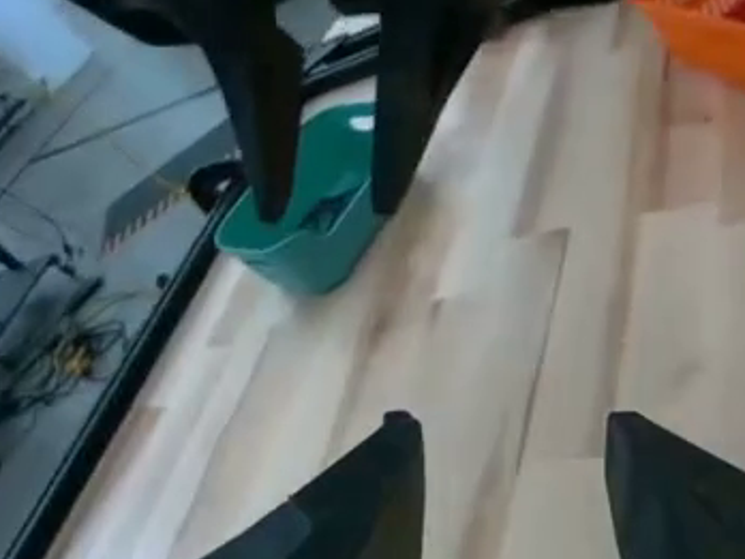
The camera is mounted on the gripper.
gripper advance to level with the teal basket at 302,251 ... 0.367 meters.
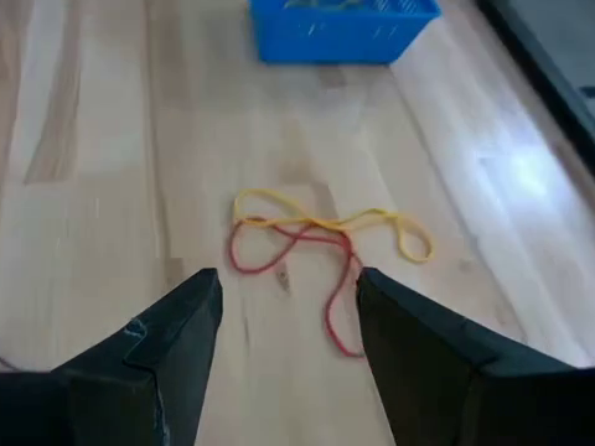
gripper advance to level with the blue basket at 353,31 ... 0.261 meters.
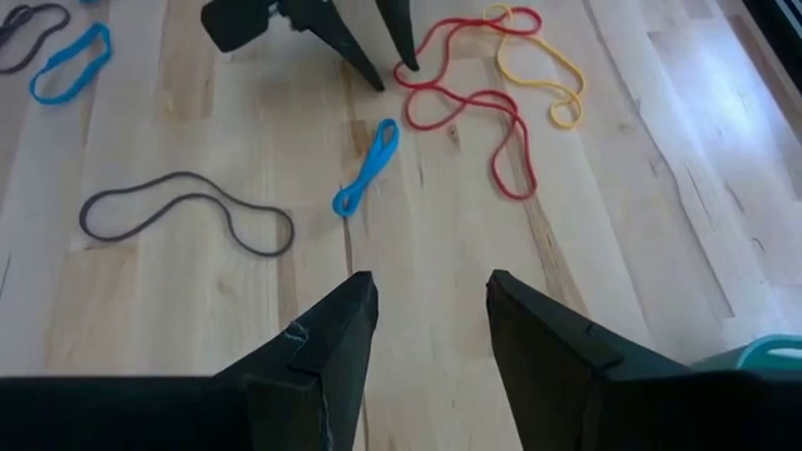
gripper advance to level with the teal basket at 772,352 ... 0.070 meters.
